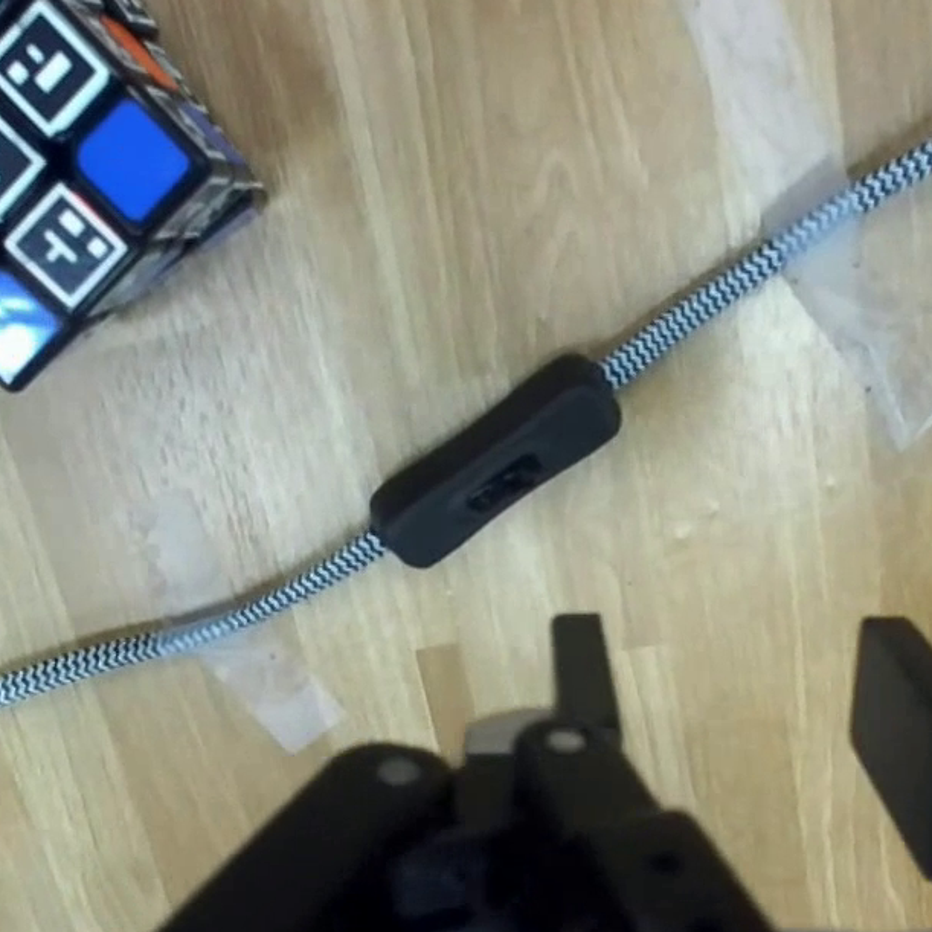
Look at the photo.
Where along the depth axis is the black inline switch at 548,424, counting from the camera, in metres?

0.233 metres

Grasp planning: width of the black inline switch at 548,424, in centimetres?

1.9 centimetres

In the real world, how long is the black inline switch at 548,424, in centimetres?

5.8 centimetres

